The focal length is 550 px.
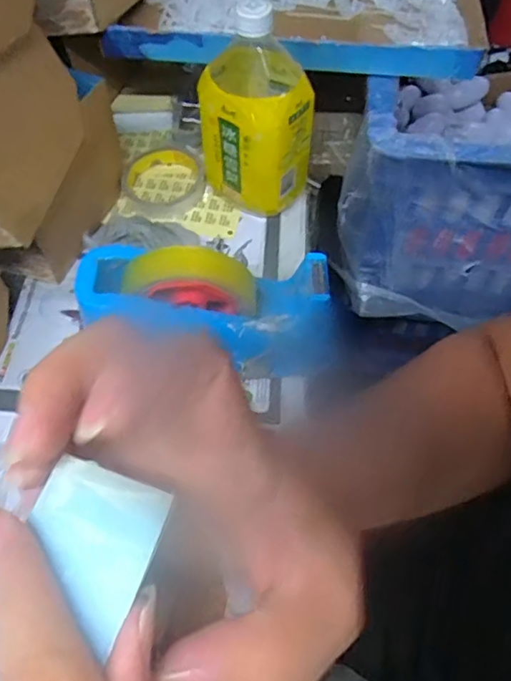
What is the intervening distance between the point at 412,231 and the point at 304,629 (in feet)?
1.556

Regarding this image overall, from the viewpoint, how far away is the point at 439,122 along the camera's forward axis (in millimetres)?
801

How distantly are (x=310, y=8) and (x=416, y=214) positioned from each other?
253mm

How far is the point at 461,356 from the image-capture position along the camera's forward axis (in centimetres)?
36.0

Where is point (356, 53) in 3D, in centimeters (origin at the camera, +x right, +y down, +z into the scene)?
(9.5, -26.8, 49.0)

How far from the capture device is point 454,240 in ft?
1.911

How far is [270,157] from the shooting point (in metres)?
0.481

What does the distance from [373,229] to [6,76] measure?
370 millimetres

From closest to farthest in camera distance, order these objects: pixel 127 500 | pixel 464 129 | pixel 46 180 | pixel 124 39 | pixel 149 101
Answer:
pixel 127 500
pixel 46 180
pixel 124 39
pixel 149 101
pixel 464 129

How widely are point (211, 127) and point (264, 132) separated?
60mm

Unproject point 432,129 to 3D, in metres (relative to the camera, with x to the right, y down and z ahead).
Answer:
(0.264, -0.315, 0.804)

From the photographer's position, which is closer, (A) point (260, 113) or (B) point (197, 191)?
(A) point (260, 113)

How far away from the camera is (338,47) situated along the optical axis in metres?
0.487

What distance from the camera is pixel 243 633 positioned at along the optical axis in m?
0.151

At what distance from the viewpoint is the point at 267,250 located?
0.545 meters

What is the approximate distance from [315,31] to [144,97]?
0.693 feet

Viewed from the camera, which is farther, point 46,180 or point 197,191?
point 197,191

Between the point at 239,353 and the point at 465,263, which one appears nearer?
the point at 239,353

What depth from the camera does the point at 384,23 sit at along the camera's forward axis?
0.556 metres

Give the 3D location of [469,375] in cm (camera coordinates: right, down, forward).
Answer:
(13.2, 2.0, 35.4)

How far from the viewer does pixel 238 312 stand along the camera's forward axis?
41.9 centimetres

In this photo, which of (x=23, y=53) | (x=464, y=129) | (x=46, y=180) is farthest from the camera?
(x=464, y=129)

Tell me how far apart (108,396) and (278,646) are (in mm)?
79
